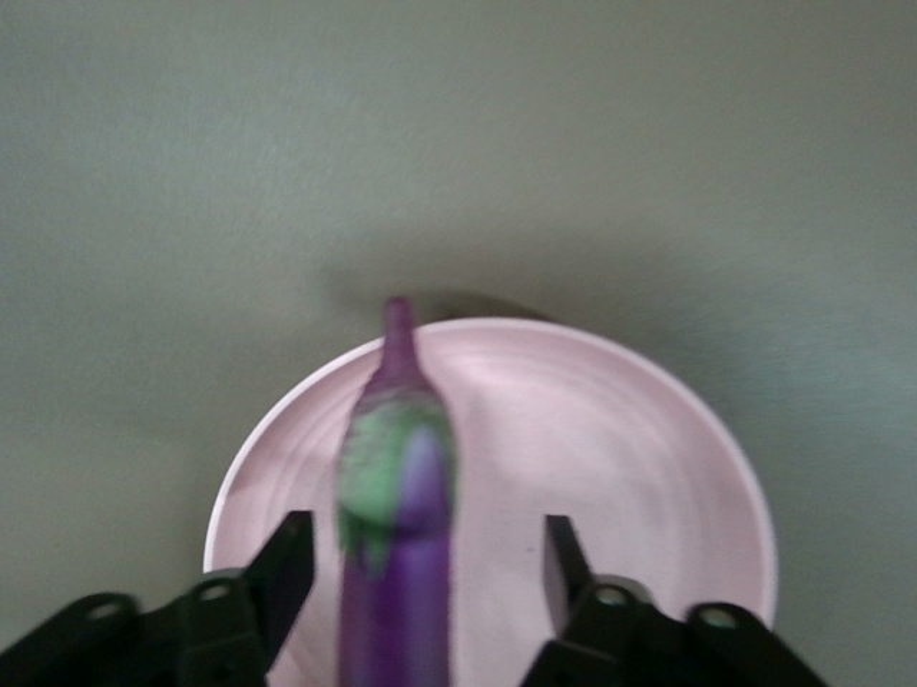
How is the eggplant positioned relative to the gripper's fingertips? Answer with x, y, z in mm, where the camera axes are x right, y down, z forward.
(-6, -17, -14)

